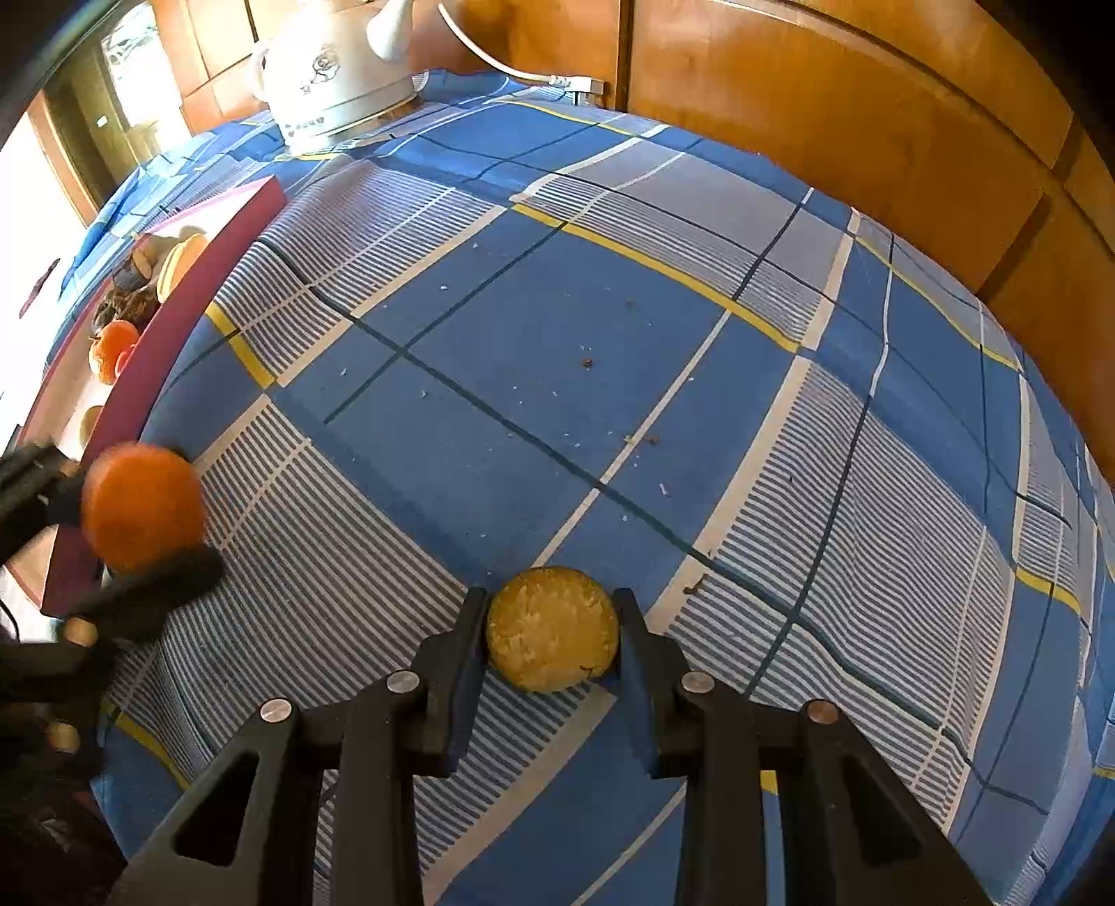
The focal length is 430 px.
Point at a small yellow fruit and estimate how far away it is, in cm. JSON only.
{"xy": [551, 621], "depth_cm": 10.0}
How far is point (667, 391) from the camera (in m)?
0.15
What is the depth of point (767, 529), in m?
0.13
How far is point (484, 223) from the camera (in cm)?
19.5
